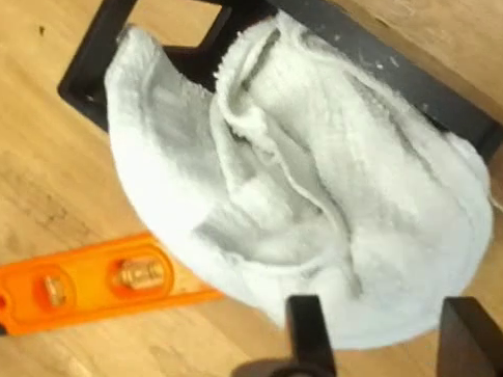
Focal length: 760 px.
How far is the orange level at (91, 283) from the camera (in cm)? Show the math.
True size ≈ 4.2 cm
Opposite edges: (85, 246), (98, 321)
Size in the image = √((98 - 85)² + (321 - 246)²) = 76 px
Depth = focal length · true size / size in the image = 760 · 4.2 / 76 = 42.0 cm
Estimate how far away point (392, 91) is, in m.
0.254
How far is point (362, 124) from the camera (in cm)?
24.9
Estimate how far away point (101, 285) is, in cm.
41.6
